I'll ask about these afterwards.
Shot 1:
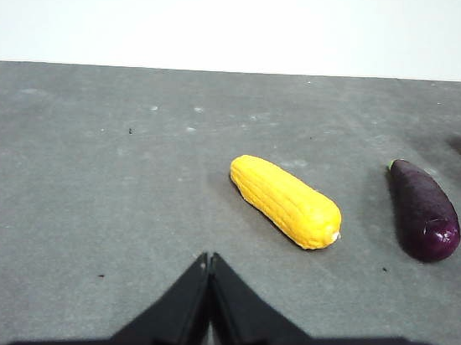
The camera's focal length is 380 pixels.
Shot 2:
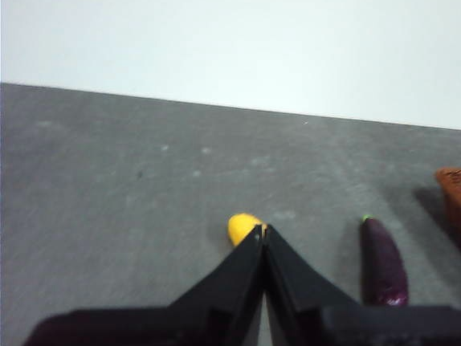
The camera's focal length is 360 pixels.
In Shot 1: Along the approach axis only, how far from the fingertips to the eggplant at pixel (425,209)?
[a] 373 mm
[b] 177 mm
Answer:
[b] 177 mm
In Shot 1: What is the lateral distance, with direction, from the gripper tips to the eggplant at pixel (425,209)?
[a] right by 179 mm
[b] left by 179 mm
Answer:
[a] right by 179 mm
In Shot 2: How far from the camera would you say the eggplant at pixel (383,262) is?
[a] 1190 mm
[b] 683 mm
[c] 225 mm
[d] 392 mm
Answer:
[d] 392 mm
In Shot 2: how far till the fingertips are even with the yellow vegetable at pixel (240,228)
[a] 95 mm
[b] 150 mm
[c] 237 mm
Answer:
[c] 237 mm
